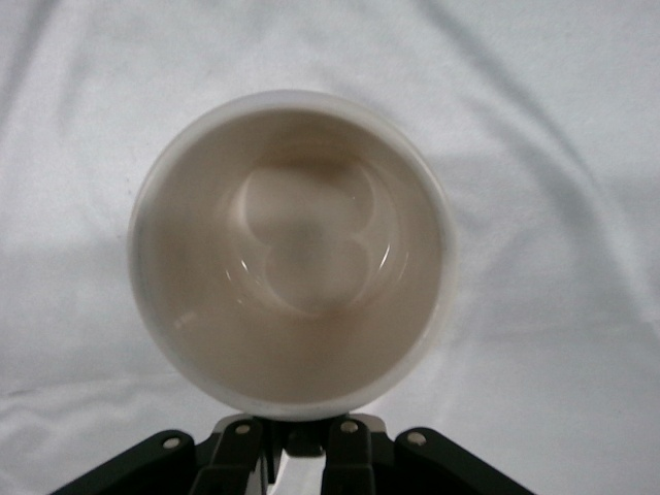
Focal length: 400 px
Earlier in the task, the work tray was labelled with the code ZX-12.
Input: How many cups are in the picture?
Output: Just one.
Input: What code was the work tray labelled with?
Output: The work tray was labelled ZX-12.
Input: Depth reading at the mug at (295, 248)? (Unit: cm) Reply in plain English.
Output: About 18.6cm from the camera.
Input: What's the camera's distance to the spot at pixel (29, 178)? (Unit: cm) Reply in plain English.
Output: I'd estimate 28.8cm.
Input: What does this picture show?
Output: A pale, round cup seen from above on a white cloth, with a black gripper at the bottom edge.
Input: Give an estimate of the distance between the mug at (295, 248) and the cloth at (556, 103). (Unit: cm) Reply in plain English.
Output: Just about 20.7cm.
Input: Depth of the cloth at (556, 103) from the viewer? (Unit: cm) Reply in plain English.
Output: The cloth at (556, 103) sits about 26.3cm away.
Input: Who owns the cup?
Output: Can't tell from the photo.
